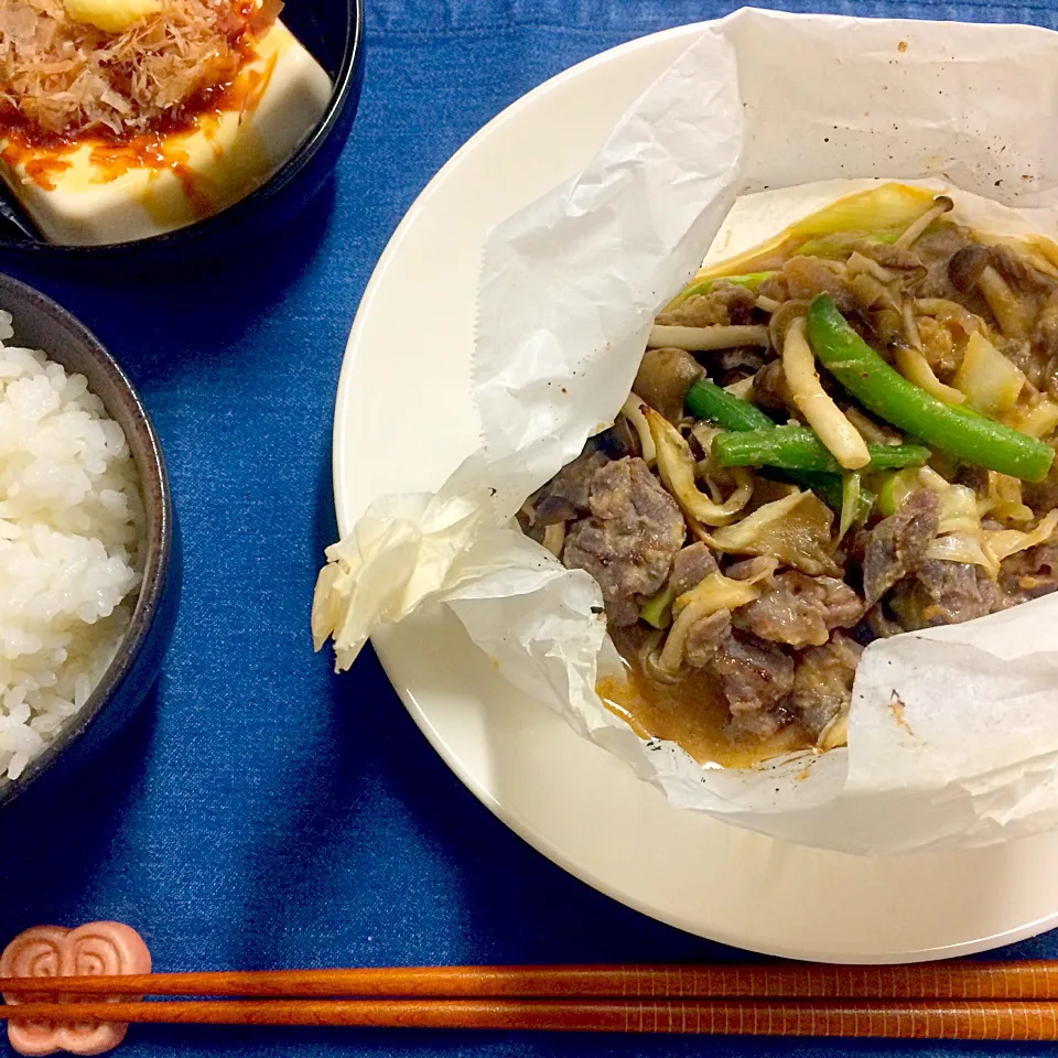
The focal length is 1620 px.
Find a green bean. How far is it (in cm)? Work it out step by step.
Pixel: (802, 452)
Endpoints: (710, 447), (928, 456)
Apparent size = √((928 - 710)² + (456 - 447)²) = 218 px
True size ≈ 5.7 cm
Depth = focal length · true size / apparent size = 1620 · 5.7 / 218 = 42.4 cm
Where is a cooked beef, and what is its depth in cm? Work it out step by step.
Pixel: (626, 536)
Endpoints: (619, 624), (633, 459)
Apparent size = √((633 - 619)² + (624 - 459)²) = 166 px
True size ≈ 4.3 cm
Depth = focal length · true size / apparent size = 1620 · 4.3 / 166 = 42.0 cm
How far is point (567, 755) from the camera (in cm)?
41.7
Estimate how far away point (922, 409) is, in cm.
42.3
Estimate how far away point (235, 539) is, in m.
0.47
